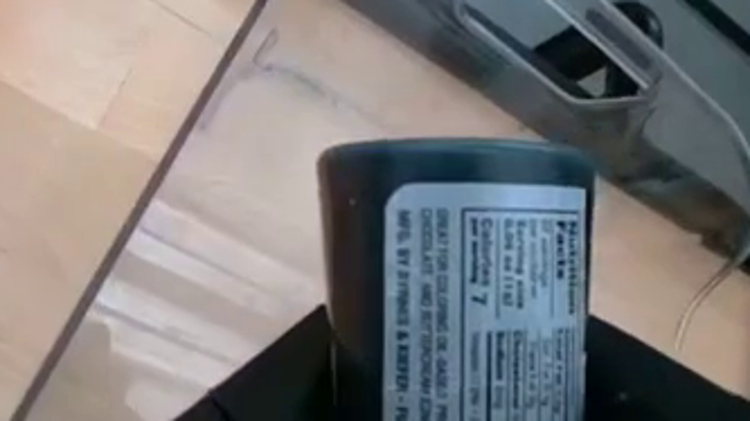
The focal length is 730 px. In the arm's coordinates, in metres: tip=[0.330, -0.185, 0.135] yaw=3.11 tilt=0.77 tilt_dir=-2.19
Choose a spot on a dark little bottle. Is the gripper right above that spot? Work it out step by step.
Dark little bottle: at (456, 332)
Where the gripper would land: (195, 372)
Error right in the picture ~ -0.019 m (as if seen from straight overhead; perspective puts the point's pixel right of the landing spot)
Error up in the picture ~ -0.003 m
Picture right, in the arm's axes = (cos(yaw), sin(yaw)) = (cos(3.11), sin(3.11)) = (-1.000, 0.032)
Picture up, in the arm's axes = (-sin(yaw), cos(yaw)) = (-0.032, -1.000)
Move = error right * picture right + error up * picture up = -0.019 * (-1.000, 0.032) + (-0.003) * (-0.032, -1.000) = (0.019, 0.002) m
Target = tip + move = (0.330, -0.185) + (0.019, 0.002) = (0.349, -0.183) m
Distance to move = sqrt(0.019**2 + 0.002**2) = 0.019 m
Lined up (within 0.02 m)? 0.019 < 0.02, so yes
